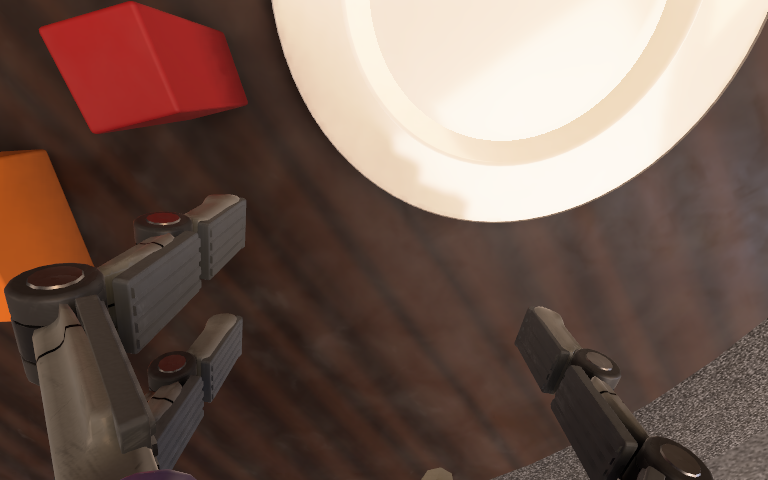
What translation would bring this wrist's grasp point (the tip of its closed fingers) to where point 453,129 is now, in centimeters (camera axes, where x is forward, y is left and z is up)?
(6.6, -4.1, 9.6)

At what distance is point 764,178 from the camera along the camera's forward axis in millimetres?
234

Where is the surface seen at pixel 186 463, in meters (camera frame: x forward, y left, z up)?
(0.344, 0.188, -0.213)

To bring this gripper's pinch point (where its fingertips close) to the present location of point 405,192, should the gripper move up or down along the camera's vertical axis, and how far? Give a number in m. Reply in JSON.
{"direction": "up", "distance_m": 0.059}

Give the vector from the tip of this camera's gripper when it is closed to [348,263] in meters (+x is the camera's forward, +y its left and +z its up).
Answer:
(0.108, 0.026, 0.012)

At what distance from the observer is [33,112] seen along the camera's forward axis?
22.1 centimetres

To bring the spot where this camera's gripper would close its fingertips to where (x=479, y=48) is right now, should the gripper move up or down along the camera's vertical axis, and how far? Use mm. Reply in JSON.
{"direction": "up", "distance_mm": 136}

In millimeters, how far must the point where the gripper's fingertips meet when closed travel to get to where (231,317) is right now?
66

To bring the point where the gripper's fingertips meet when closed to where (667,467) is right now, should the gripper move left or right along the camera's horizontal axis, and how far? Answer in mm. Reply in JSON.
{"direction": "right", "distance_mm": 69}

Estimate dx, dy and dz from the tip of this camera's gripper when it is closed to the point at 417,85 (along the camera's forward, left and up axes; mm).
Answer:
(58, -19, 119)

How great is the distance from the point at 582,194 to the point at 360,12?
0.556 ft

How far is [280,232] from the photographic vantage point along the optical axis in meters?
0.251

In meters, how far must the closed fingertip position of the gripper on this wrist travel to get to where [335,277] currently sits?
0.119

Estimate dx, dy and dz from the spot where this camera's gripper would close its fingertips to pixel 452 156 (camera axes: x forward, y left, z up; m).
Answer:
(0.067, -0.041, 0.080)

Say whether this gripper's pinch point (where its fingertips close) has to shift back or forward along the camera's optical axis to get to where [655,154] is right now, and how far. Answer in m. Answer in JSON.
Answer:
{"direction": "forward", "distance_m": 0.065}

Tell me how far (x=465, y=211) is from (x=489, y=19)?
10.8 centimetres

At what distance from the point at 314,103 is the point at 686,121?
216mm

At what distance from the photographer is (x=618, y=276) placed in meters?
0.262

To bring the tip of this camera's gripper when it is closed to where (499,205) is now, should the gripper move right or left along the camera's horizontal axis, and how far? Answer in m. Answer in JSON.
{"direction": "right", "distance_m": 0.073}

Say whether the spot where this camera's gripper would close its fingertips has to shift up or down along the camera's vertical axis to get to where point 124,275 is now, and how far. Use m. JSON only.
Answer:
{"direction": "up", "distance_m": 0.021}
